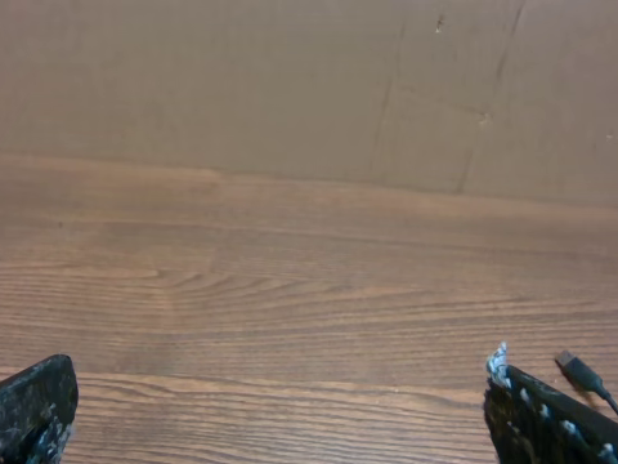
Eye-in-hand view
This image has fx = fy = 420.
Depth estimate for the spot at pixel (x=424, y=148), please. [metres]
Answer:
Approx. 0.62 m.
Which one's further back, the spot at pixel (x=576, y=192) or the spot at pixel (x=39, y=380)?
Answer:
The spot at pixel (x=576, y=192).
Tell me if the spot at pixel (x=563, y=367) is nearer to the camera than 0.28 m.
Answer:
No.
What distance is the spot at pixel (x=113, y=63) from the camera at? [metres]
Answer:
Approx. 0.53 m.
What depth does the camera see the spot at pixel (x=173, y=161) at? [metres]
Answer:
Approx. 0.60 m.
I want to know how far the spot at pixel (x=493, y=422) is from the camera. [metres]
Answer:
Approx. 0.10 m.
What is the direct line distance between the spot at pixel (x=173, y=161) and the spot at pixel (x=424, y=148)? [metres]
Answer:
Approx. 0.37 m.
Distance between the spot at pixel (x=493, y=422) and the spot at pixel (x=39, y=380) please
[metres]
Answer:
Approx. 0.10 m.
